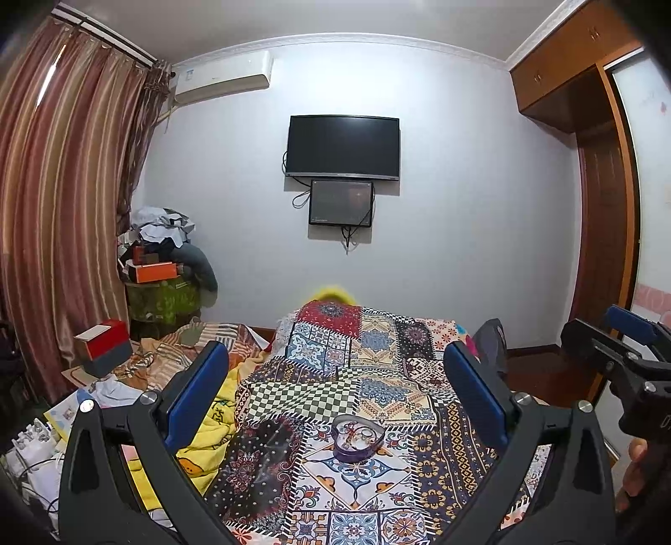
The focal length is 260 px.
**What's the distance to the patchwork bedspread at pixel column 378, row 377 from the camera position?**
Around 64 centimetres.

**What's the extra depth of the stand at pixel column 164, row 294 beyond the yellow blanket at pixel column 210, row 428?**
My estimate is 89 centimetres.

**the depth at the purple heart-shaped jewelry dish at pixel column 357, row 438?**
It's about 39 centimetres away.

